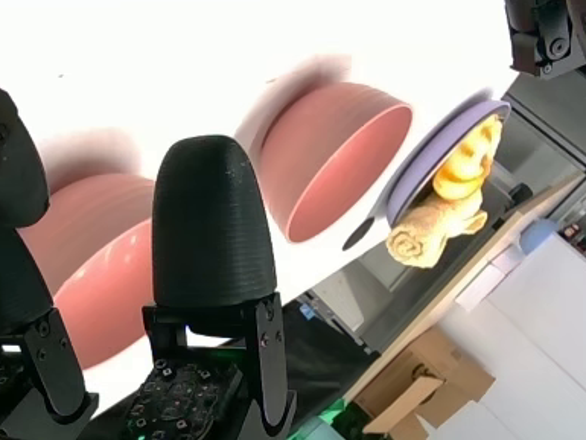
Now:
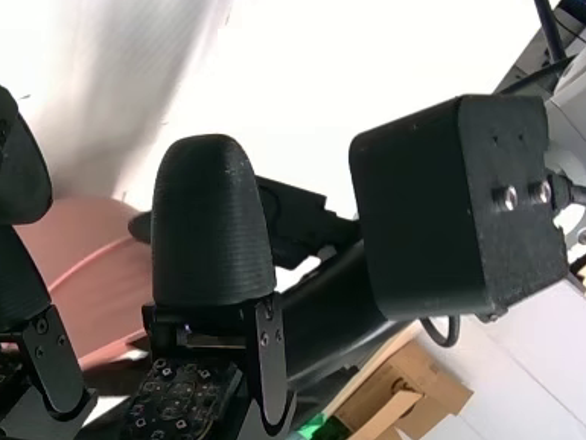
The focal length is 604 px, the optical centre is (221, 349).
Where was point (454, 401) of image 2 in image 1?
[475, 387]
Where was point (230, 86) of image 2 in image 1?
[256, 64]
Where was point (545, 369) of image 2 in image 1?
[569, 355]
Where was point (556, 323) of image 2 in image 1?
[581, 309]
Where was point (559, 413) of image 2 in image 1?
[583, 400]
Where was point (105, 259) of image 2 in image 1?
moved
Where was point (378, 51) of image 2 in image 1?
[405, 28]
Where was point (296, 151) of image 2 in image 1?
hidden
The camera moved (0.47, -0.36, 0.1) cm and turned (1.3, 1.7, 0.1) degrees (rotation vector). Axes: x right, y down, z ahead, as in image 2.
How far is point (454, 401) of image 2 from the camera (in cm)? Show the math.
In image 1: (475, 387)
Lens distortion: small
Corrected for the turn = (475, 387) rotated by (-1.3, -1.7, -0.1) degrees = (455, 400)
Parallax in x = 455 - 454 = 1 px, too small to triangulate
Depth by eye: about 217.8 cm
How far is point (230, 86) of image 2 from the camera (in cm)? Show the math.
In image 1: (256, 64)
Lens distortion: small
Corrected for the turn = (256, 64) rotated by (-1.3, -1.7, -0.1) degrees = (237, 81)
Parallax in x = 237 - 230 = 7 px, too small to triangulate
Depth by eye: about 36.5 cm
